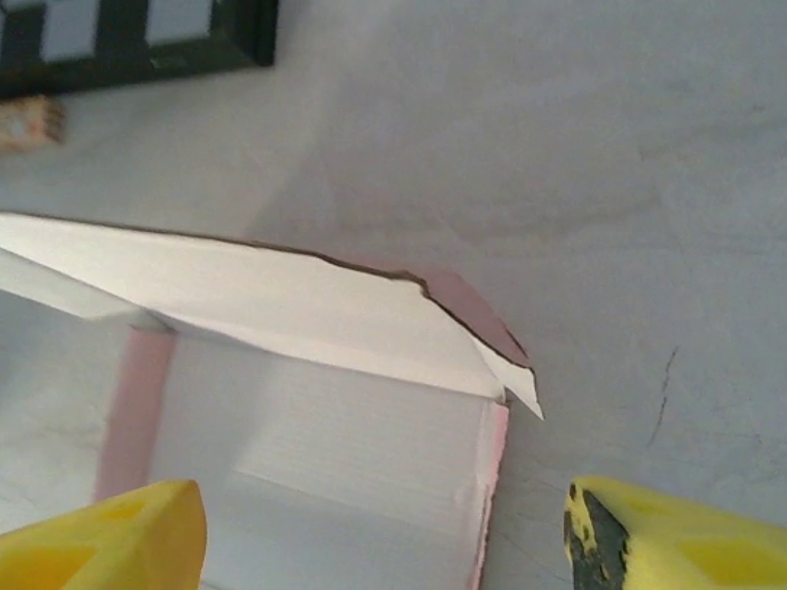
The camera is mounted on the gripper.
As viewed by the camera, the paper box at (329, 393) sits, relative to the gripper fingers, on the left.
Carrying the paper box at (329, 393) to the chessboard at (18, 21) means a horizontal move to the left in the frame.
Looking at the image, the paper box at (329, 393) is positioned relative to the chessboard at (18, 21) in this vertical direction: down.
